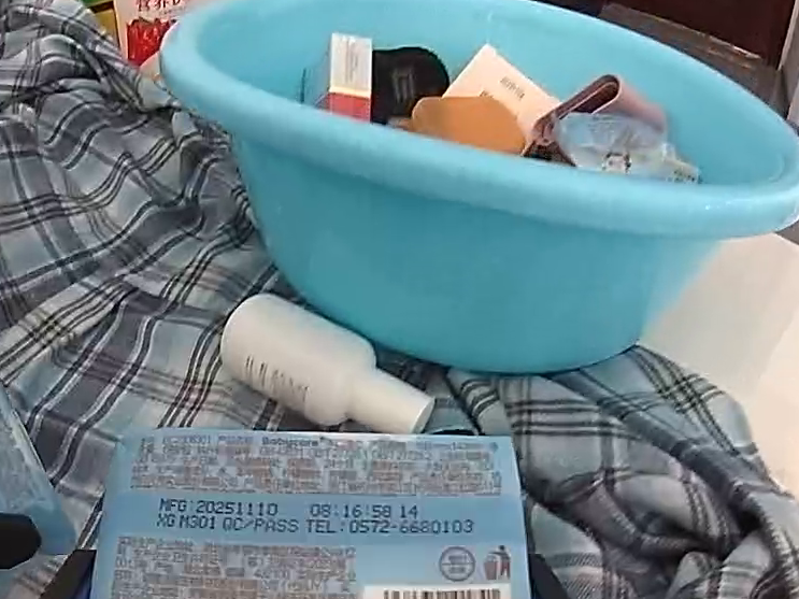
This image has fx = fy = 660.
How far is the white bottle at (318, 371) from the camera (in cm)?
26.6
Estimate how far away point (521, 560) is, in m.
0.10
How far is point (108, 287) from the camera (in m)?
0.34
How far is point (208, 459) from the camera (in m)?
0.11
